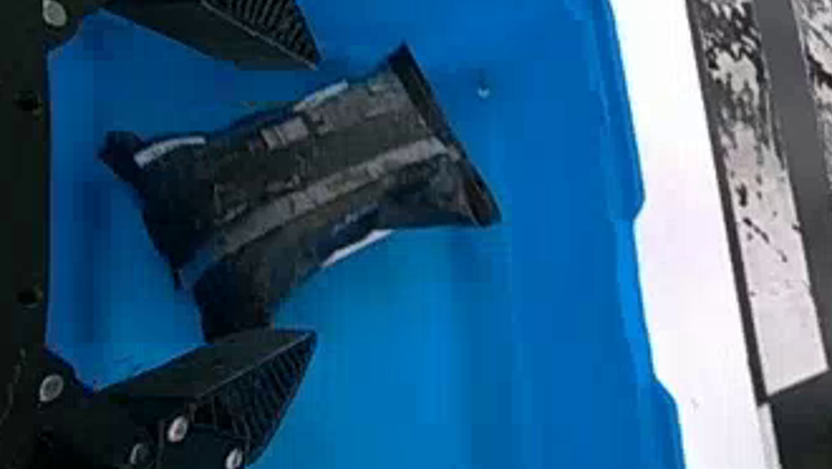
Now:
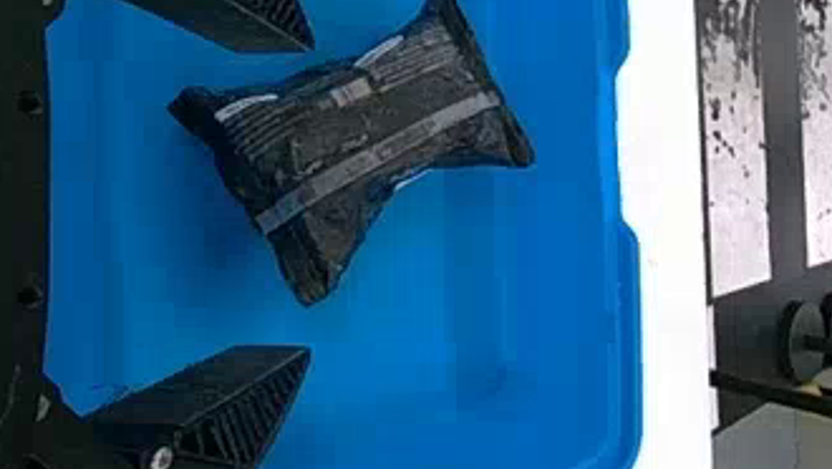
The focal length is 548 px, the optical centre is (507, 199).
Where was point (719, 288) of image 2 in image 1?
[773, 383]
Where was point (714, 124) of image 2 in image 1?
[743, 211]
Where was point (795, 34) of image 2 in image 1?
[813, 113]
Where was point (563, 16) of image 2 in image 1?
[572, 163]
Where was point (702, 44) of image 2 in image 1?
[720, 133]
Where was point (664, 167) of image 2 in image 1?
[696, 292]
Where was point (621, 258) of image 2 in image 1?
[659, 421]
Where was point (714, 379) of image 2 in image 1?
out of view
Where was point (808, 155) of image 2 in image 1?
out of view
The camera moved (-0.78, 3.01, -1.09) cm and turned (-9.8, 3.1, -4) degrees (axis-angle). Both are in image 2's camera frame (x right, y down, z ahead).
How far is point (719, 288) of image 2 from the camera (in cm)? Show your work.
In image 1: (773, 383)
Lens distortion: small
With the camera's turn undone = (773, 383) rotated by (9.8, -3.1, 4) degrees = (718, 296)
Parallax in y = 296 - 288 = 8 px, too small to triangulate
Estimated depth ≈ 182.9 cm
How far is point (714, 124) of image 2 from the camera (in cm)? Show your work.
In image 1: (743, 211)
Lens distortion: small
With the camera's turn undone = (743, 211) rotated by (9.8, -3.1, 4) degrees = (712, 133)
Parallax in y = 133 - 124 = 9 px, too small to triangulate
Estimated depth ≈ 182.5 cm
